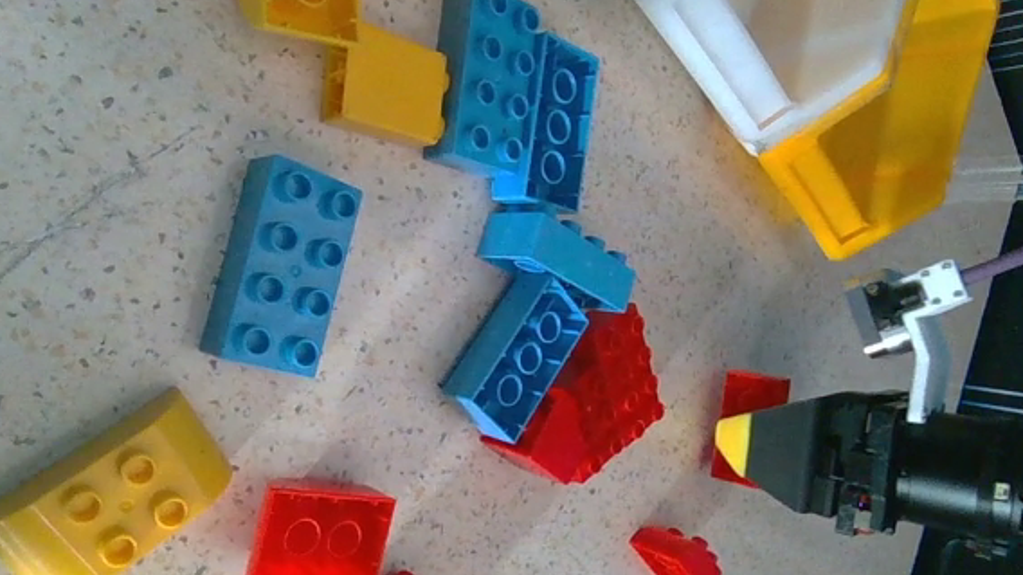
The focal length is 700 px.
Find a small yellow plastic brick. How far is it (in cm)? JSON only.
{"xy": [108, 503], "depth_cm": 19.1}
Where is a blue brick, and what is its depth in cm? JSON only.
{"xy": [289, 244], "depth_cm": 21.1}
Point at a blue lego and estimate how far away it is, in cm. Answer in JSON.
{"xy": [488, 27], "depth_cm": 25.2}
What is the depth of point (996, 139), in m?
0.710
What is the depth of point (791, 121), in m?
0.348
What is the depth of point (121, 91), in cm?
19.6
